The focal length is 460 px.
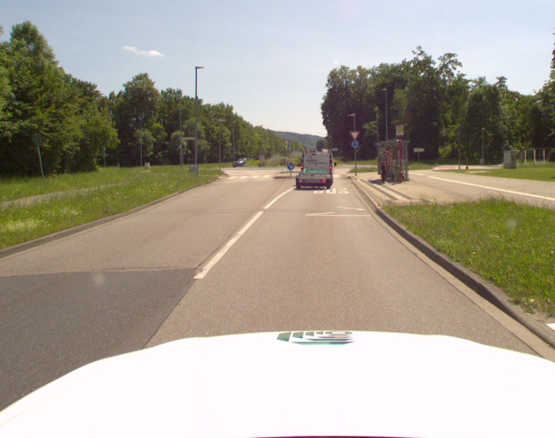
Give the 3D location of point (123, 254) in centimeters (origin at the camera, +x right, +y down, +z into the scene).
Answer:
(-251, 55, 801)

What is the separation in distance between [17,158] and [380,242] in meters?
27.6

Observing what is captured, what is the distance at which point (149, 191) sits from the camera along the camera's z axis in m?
20.9

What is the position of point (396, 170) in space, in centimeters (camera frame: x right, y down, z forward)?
(648, -256, 2432)

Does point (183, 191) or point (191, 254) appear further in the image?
point (183, 191)

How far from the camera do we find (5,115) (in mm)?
24878

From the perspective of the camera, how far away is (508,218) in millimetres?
9702

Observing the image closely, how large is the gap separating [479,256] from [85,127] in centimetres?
3701

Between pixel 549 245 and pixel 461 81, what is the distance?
76.9m

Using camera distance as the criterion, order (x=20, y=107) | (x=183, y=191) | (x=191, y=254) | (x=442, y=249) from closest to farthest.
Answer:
(x=442, y=249)
(x=191, y=254)
(x=183, y=191)
(x=20, y=107)

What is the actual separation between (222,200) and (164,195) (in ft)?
10.6

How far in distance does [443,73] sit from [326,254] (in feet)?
254

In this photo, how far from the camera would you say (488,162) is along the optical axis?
67704mm

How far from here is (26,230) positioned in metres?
9.98

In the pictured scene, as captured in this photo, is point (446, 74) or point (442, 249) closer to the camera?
point (442, 249)

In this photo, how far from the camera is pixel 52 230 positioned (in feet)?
33.7

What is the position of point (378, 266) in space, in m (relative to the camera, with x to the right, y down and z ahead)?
(1.48, 0.65, 6.70)

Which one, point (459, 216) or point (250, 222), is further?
point (250, 222)

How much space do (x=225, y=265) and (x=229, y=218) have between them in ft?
18.5

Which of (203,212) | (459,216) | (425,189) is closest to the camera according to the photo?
(459,216)

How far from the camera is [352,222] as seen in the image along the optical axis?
11425 millimetres

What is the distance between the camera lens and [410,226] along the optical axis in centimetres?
924

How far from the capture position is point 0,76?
76.0 feet
